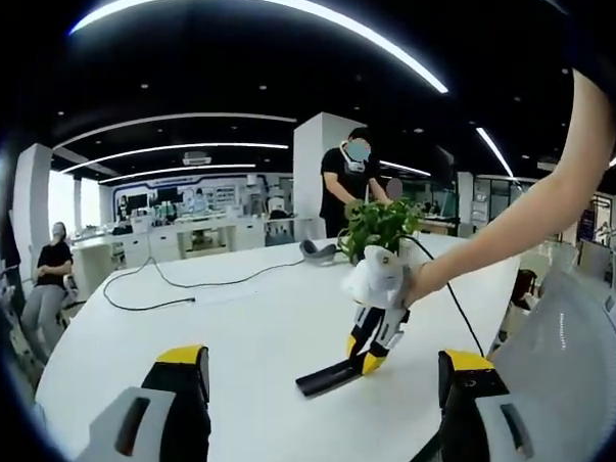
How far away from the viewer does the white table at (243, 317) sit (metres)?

approx. 0.48m

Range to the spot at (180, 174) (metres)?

approx. 3.23m

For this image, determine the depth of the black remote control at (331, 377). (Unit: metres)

approx. 0.28m

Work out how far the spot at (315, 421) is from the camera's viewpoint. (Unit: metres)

approx. 0.21m

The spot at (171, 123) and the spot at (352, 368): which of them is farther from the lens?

the spot at (171, 123)

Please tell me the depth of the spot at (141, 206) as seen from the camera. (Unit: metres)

approx. 2.65m

